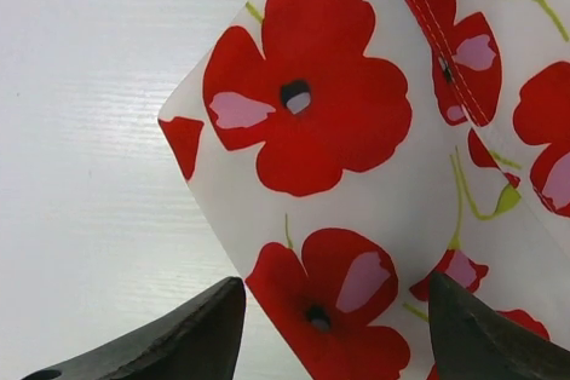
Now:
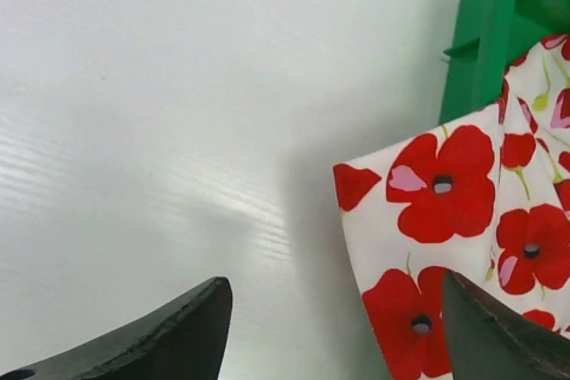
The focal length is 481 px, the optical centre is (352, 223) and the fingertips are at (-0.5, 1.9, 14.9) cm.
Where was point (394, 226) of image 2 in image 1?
[255, 181]
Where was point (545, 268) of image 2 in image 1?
out of view
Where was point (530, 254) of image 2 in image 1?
out of view
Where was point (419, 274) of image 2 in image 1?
[303, 245]
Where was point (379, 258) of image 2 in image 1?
[253, 230]
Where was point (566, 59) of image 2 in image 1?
out of view
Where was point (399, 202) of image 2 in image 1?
[247, 146]
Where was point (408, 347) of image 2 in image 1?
[320, 350]
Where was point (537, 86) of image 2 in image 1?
out of view
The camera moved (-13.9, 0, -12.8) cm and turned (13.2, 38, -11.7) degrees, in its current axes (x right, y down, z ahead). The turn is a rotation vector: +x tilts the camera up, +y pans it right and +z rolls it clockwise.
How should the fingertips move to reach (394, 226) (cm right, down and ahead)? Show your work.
In image 1: (255, 181)
Lens distortion: small
With the camera's turn undone = (255, 181) rotated by (-13.2, -38, 11.7) degrees = (-203, 230)
Shift in x = -203 - 394 = -597 px
Pixels from centre = -203 - 352 = -555 px
Depth = (focal length · move right - pixels from centre · move ahead) / shift = (481 · (-13.9) - (-555) · (-12.8)) / (-597) = (-6685.9 - 7104) / (-597) = -13789.9 / (-597) = 23.1 cm
Right of the camera = (x - centre x) · depth / focal length = (394 - 352) · 23.1 / 481 = 2.0 cm
Down from the camera = (y - centre y) · depth / focal length = (226 - 223) · 23.1 / 481 = 0.1 cm
From the fingertips = (right, down, depth) - fingertips = (2.0, 0.1, 23.1) - (-0.5, 1.9, 14.9) = (2.5, -1.8, 8.2) cm
Between the fingers? no
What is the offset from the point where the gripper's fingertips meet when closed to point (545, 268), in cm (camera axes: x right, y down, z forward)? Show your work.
In image 1: out of view, so can't triangulate
Depth ≈ 29.7 cm
Right of the camera = (x - centre x) · depth / focal length = (545 - 352) · 29.7 / 481 = 11.9 cm
Down from the camera = (y - centre y) · depth / focal length = (268 - 223) · 29.7 / 481 = 2.8 cm
From the fingertips = (right, down, depth) - fingertips = (11.9, 2.8, 29.7) - (-0.5, 1.9, 14.9) = (12.4, 0.9, 14.8) cm
Between the fingers? no
